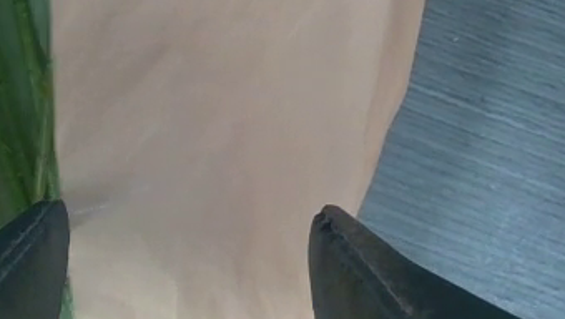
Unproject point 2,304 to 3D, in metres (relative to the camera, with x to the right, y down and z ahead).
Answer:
(-0.040, 0.021, 0.098)

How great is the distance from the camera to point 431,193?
27.2cm

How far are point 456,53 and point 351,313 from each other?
0.168m

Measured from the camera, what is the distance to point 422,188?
272 mm

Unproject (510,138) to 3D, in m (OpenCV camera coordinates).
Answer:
(0.080, -0.008, 0.265)

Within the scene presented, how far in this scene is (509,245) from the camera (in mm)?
273

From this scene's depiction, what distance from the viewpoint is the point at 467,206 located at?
27.1cm

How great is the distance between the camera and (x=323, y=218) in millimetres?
138

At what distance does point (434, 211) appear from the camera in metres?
0.273

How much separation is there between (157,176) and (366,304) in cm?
9.5

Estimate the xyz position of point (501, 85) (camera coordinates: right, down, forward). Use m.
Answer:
(0.076, -0.026, 0.261)

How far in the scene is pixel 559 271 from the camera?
27.3 centimetres

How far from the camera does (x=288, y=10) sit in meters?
0.190

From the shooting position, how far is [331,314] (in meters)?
0.128
